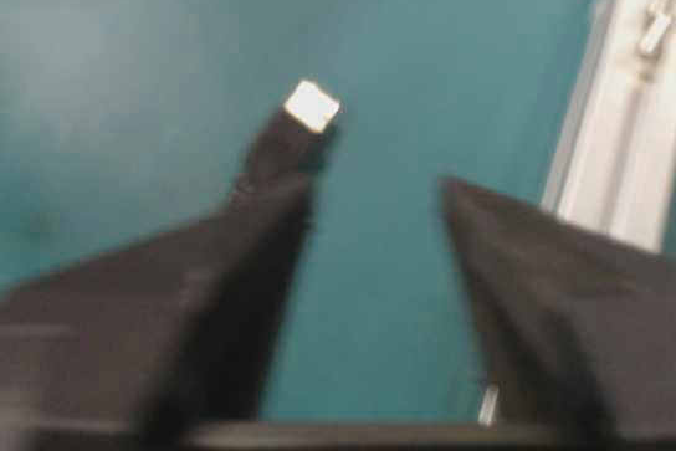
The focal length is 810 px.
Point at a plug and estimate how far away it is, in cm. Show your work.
Position in the image: (312, 103)
Edge pixels: (261, 133), (309, 167)
Span in pixels = sqrt((309 - 261)^2 + (167 - 133)^2) = 59 px
Actual span ≈ 1.6 cm
Distance from the camera = focal length * actual span / span in pixels = 810 * 1.6 / 59 = 22.0 cm
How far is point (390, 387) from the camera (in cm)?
21.3
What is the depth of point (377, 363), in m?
0.214
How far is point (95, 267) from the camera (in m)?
0.100
